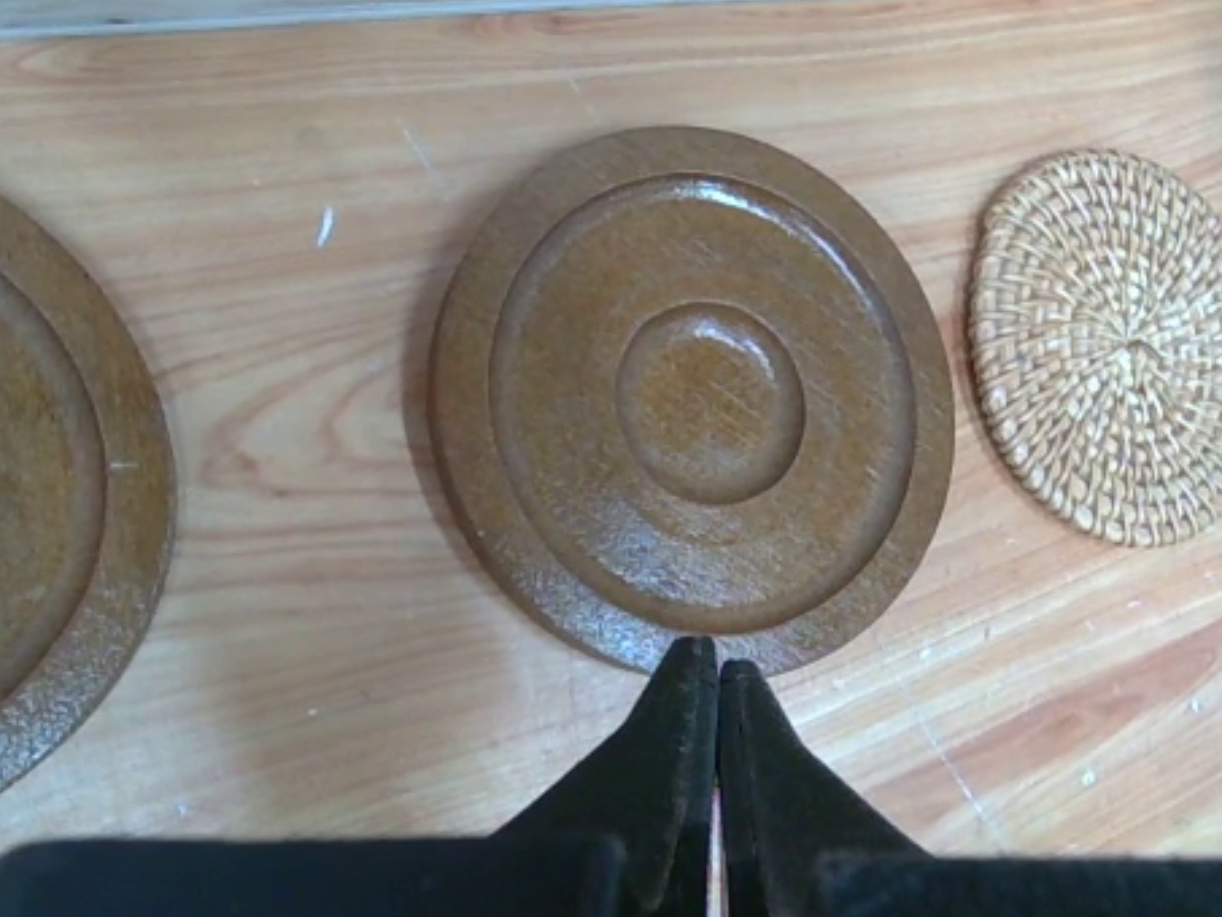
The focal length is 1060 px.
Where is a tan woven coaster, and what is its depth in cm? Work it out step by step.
Location: (1115, 327)
Edges: (1118, 155), (1118, 540)
Size in the image = 540 - 155 = 385 px
True size: about 9.7 cm
Depth = focal length * true size / size in the image = 1060 * 9.7 / 385 = 26.7 cm
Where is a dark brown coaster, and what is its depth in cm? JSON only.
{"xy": [694, 422], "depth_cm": 20.7}
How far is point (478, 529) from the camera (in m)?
0.19
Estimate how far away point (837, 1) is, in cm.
23.7
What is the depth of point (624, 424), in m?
0.20
